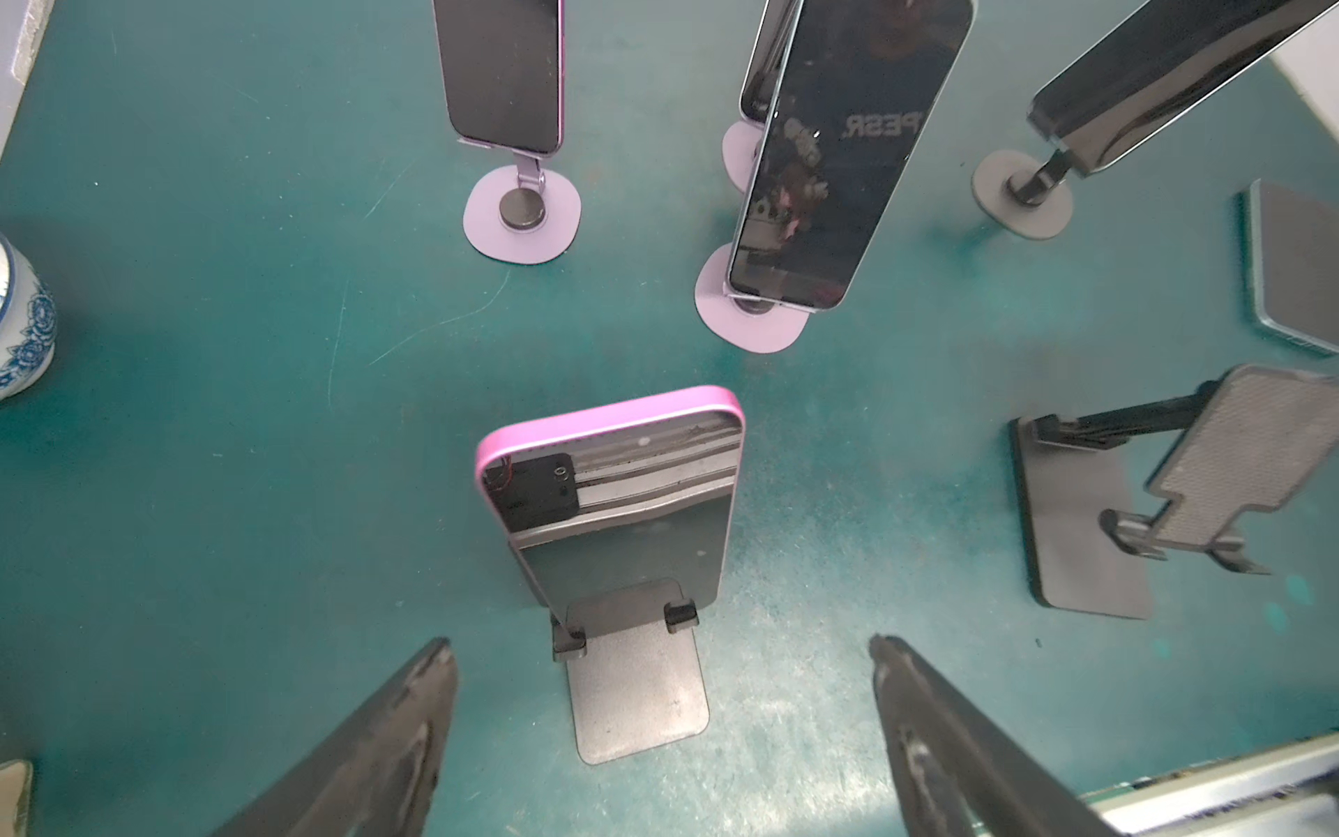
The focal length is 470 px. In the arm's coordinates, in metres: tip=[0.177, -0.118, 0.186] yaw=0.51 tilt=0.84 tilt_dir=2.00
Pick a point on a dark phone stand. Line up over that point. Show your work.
Dark phone stand: pixel (638, 696)
Spot straight below the gripper: (638, 626)
Gap right in the image ≈ 0.002 m
Gap up in the image ≈ -0.034 m
Image right, in the arm's axes = (cos(yaw), sin(yaw)) = (cos(0.51), sin(0.51)) = (0.873, 0.488)
Image up, in the arm's axes = (-sin(yaw), cos(yaw)) = (-0.488, 0.873)
Move = gap right * image right + gap up * image up = 0.002 * (0.873, 0.488) + (-0.034) * (-0.488, 0.873) = (0.018, -0.029) m
Target = tip + move = (0.177, -0.118) + (0.018, -0.029) = (0.195, -0.147) m
Length of the move = sqrt(0.018^2 + (-0.029)^2) = 0.034 m
Lined up before moving (within 0.02 m)? 0.034 >= 0.02, so no
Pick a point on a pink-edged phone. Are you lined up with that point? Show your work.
Pink-edged phone: pixel (615, 500)
Spot straight below the gripper: (638, 626)
Gap right in the image ≈ -0.011 m
Gap up in the image ≈ 0.037 m
Image right, in the arm's axes = (cos(yaw), sin(yaw)) = (cos(0.51), sin(0.51)) = (0.873, 0.488)
Image up, in the arm's axes = (-sin(yaw), cos(yaw)) = (-0.488, 0.873)
Move = gap right * image right + gap up * image up = -0.011 * (0.873, 0.488) + 0.037 * (-0.488, 0.873) = (-0.028, 0.027) m
Target = tip + move = (0.177, -0.118) + (-0.028, 0.027) = (0.149, -0.091) m
Length of the move = sqrt((-0.028)^2 + 0.027^2) = 0.039 m
Lined up (within 0.02 m)? 0.039 >= 0.02, so no
